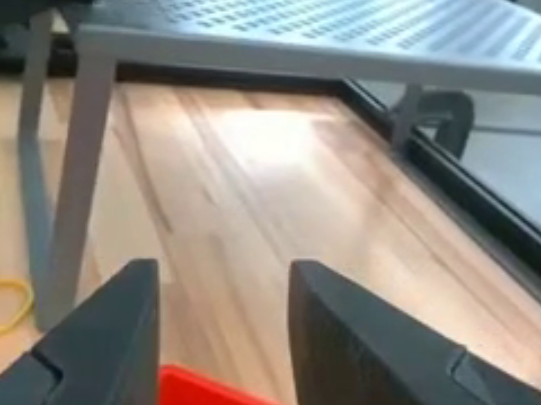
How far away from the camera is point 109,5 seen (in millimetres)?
300

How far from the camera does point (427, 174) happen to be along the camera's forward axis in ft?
2.055

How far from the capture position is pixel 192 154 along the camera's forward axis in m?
0.561

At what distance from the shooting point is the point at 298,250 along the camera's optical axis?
470 mm

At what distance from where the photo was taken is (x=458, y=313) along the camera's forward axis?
448mm

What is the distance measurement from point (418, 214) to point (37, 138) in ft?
0.930

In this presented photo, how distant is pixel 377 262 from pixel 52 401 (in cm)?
42.6

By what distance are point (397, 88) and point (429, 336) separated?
2.199ft

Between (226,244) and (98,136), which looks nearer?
(98,136)

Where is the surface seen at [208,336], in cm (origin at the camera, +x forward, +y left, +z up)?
(37.2, 3.2, -6.7)

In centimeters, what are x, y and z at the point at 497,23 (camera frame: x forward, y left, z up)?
(43.4, -12.8, 10.3)

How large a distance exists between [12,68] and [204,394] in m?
0.460

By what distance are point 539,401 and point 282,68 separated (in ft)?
0.812

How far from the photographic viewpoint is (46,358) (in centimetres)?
7.1

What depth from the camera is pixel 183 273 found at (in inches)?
16.37

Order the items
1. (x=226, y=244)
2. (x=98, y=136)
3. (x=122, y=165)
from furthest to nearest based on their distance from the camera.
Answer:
(x=122, y=165) > (x=226, y=244) > (x=98, y=136)

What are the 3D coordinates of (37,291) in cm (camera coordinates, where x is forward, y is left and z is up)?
(36.2, 11.9, -4.5)

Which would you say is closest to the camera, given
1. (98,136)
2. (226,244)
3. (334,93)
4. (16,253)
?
(98,136)

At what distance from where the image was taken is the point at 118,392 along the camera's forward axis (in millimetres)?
65

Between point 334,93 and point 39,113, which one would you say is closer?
point 39,113

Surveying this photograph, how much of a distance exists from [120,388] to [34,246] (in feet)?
1.151

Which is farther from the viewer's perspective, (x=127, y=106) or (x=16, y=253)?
(x=127, y=106)

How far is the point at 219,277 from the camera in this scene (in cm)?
42.0
